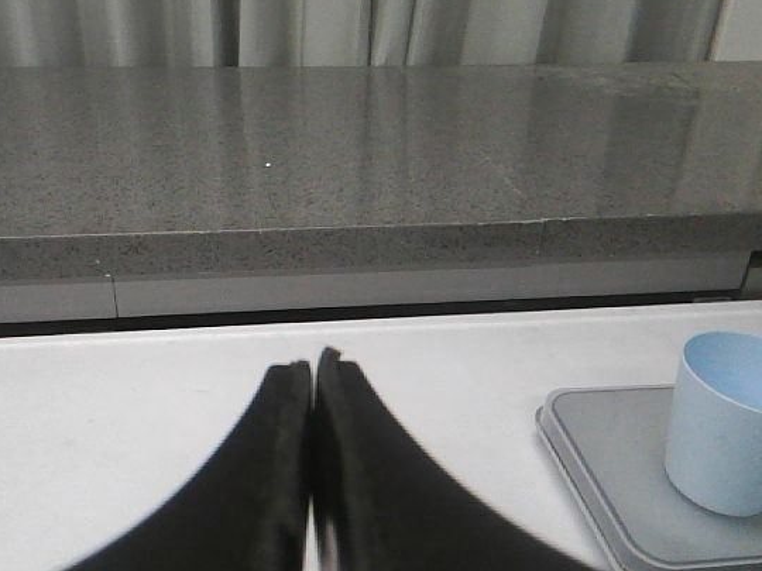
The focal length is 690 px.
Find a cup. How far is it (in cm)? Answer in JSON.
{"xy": [713, 449], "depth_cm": 37.8}
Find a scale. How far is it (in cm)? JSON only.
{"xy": [687, 560], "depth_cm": 36.6}
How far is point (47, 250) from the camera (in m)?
0.567
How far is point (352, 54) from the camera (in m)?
1.139
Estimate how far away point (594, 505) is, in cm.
41.0
